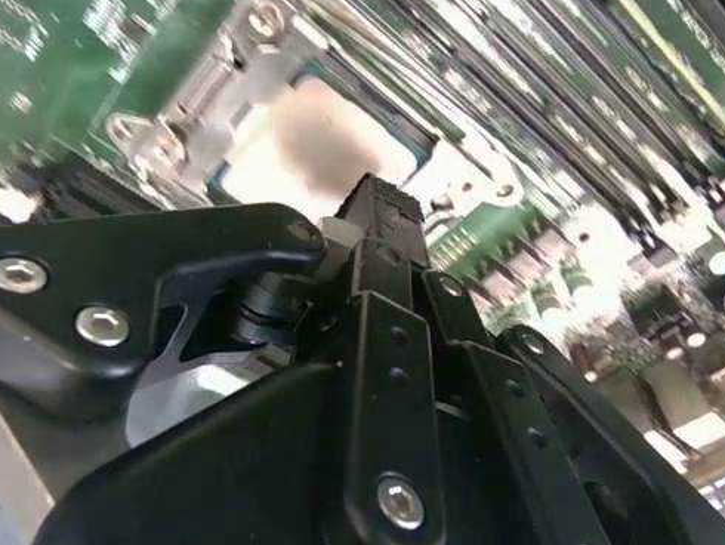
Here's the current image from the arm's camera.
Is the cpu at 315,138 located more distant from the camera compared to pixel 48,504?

Yep.

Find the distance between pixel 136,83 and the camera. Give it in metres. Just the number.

0.152

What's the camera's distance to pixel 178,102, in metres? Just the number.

0.150

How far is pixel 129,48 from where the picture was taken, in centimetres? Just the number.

14.6

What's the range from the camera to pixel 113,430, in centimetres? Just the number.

7.3

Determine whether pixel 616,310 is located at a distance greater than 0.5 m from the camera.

Nope.

